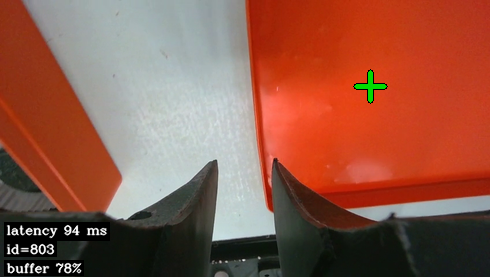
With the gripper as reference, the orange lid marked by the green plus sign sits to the right.
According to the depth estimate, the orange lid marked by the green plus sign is 178 mm from the camera.
